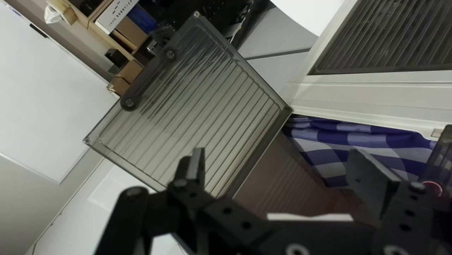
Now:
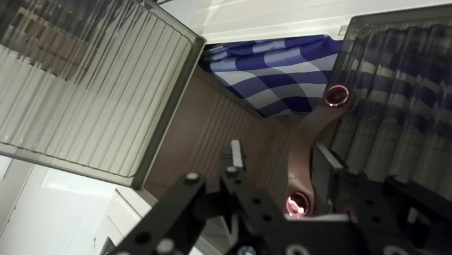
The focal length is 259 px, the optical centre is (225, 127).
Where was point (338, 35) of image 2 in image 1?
[430, 136]
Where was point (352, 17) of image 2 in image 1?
[447, 125]
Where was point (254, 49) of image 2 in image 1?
[338, 127]
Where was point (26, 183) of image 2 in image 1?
[76, 193]
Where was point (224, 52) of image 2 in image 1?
[307, 123]
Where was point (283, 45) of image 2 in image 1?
[368, 130]
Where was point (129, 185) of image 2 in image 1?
hidden
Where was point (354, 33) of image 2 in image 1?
[447, 138]
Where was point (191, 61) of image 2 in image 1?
[277, 125]
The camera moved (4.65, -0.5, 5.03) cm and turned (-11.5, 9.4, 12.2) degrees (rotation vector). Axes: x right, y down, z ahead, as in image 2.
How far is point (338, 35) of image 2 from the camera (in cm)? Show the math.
In image 1: (430, 136)
Lens distortion: small
Without the rotation = (430, 136) rotated by (11.5, -9.4, -12.2) degrees = (365, 49)
Disparity in x = 365 − 338 = 27 px
Pixels from centre = 365 − 225 = 140 px
Depth = (focal length × move right − pixels from centre × move ahead) / disparity = (259 × 4.65 − 140 × 5.03) / 27 = (1204.35 − 704.2) / 27 = 500.15 / 27 = 18.5 cm
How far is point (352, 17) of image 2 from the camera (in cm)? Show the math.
In image 1: (447, 125)
Lens distortion: small
Without the rotation = (447, 125) rotated by (11.5, -9.4, -12.2) degrees = (378, 36)
Disparity in x = 378 − 352 = 26 px
Pixels from centre = 378 − 225 = 153 px
Depth = (focal length × move right − pixels from centre × move ahead) / disparity = (259 × 4.65 − 153 × 5.03) / 26 = (1204.35 − 769.59) / 26 = 434.76 / 26 = 16.7 cm
